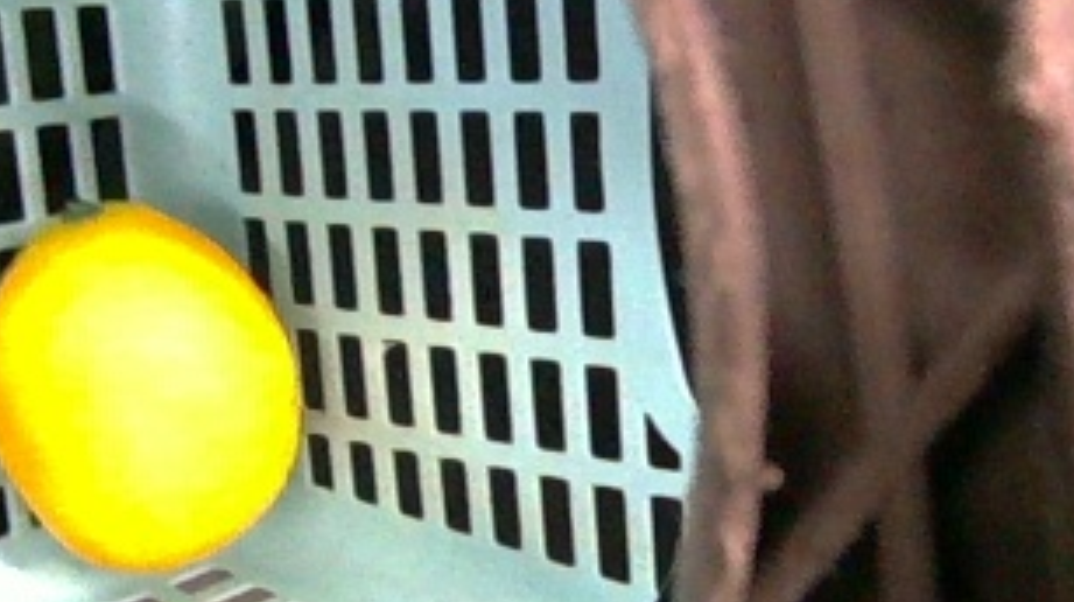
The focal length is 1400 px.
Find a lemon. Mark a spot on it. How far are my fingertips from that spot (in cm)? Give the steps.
Where the fingertips would meet: at (795, 502), depth ~ 10.2 cm
Lemon: at (138, 383), depth ~ 28.8 cm
Forward = object depth - fingertip depth = 28.8 - 10.2 = 18.6 cm
Right of the fingertips ~ -11.7 cm
Down from the fingertips ~ 0.9 cm
Straight-line distance = sqrt(forward**2 + right**2 + down**2) = sqrt(18.6**2 + (-11.7)**2 + 0.9**2) = 22.0 cm
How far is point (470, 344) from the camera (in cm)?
30.1
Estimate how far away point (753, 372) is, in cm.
7.3
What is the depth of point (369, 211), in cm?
30.7
